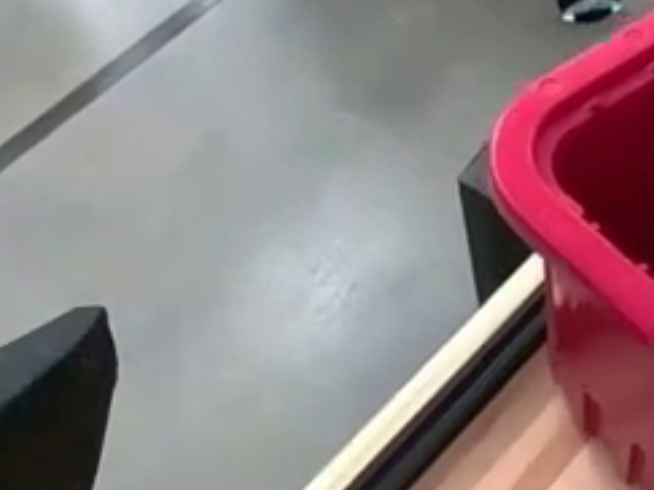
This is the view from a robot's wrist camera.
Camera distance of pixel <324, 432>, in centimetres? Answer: about 137.8 cm
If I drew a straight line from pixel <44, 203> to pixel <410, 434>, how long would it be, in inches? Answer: about 57.5 in
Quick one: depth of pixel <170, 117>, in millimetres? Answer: about 1875 mm
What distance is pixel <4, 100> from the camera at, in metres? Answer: about 2.035 m
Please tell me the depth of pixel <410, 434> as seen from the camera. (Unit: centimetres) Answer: about 50.2 cm
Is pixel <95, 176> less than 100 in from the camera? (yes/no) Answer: yes
